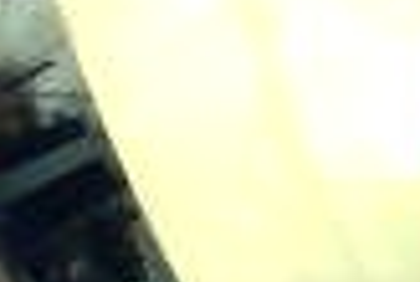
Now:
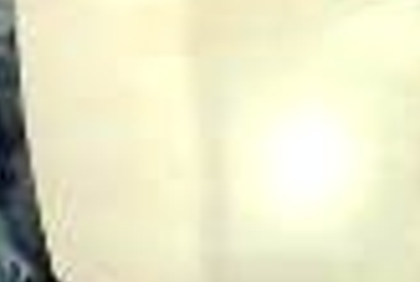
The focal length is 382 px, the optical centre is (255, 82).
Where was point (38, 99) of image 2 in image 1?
out of view
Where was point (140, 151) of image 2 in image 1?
out of view
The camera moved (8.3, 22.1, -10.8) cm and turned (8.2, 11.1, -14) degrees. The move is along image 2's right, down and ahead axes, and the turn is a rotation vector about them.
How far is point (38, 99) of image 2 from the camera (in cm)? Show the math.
Same point in image 1: out of view, so can't triangulate
Estimated depth ≈ 36.8 cm
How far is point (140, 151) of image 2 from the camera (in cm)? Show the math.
Same point in image 1: out of view, so can't triangulate
Estimated depth ≈ 30.6 cm
